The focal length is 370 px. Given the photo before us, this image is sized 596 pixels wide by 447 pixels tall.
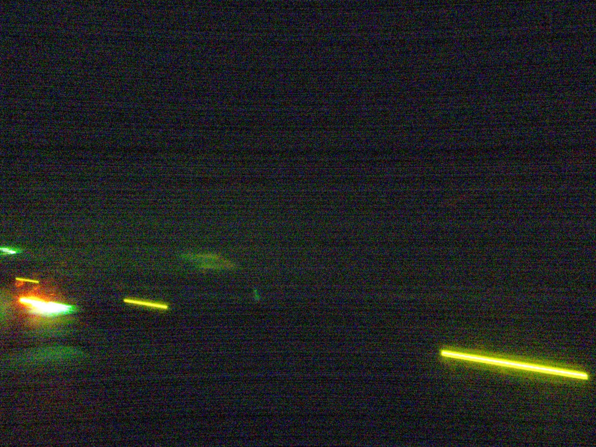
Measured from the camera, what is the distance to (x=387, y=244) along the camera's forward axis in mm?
2111

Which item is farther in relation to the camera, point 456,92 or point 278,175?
point 278,175

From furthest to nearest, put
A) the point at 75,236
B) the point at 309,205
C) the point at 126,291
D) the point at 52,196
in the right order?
the point at 52,196
the point at 75,236
the point at 126,291
the point at 309,205

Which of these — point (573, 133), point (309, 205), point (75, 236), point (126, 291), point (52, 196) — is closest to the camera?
point (573, 133)

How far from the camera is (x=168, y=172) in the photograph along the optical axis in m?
3.18

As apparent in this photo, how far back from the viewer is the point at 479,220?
6.15 feet

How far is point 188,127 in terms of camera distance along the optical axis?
9.93 ft

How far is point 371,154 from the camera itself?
2180 millimetres

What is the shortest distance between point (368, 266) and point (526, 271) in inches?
31.8

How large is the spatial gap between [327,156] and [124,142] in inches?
88.2

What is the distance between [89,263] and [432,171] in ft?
11.5

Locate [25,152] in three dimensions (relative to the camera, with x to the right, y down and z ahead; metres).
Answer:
(-3.43, -0.85, 4.67)

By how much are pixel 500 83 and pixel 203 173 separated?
210 cm

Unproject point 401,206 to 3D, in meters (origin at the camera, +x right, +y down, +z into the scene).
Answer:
(0.59, -0.09, 2.09)

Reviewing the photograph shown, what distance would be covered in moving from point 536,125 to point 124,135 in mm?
3293

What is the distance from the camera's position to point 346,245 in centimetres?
224

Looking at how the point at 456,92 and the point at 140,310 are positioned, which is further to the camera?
the point at 140,310

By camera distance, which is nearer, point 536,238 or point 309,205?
point 536,238

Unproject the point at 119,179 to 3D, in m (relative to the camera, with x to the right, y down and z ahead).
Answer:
(-1.71, -0.40, 3.55)

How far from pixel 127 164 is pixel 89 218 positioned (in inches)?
31.3

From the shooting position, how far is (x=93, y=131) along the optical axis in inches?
150

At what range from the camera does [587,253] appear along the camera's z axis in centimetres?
163

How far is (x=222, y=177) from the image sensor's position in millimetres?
2840
